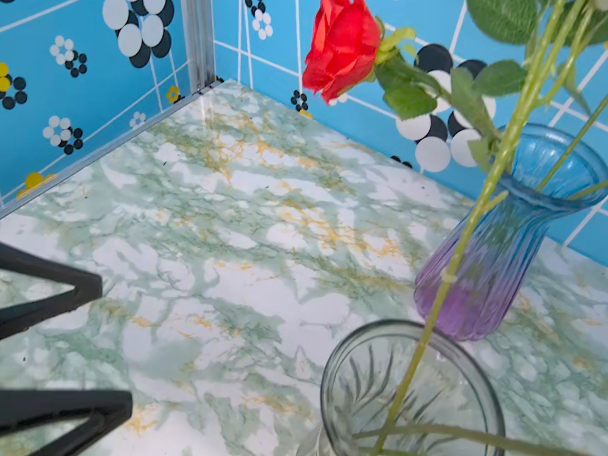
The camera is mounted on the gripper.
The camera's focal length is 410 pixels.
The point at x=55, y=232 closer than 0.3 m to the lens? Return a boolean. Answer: false
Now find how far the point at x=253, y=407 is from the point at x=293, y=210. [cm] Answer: It comes to 28.8 cm.
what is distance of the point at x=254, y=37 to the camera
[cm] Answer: The camera is 74.8 cm from the point at x=254, y=37.
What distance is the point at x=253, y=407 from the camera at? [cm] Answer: Maybe 41.7 cm.
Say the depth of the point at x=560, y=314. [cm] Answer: The point at x=560, y=314 sits about 56.4 cm away.
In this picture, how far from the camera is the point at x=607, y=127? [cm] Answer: Its depth is about 53.1 cm.
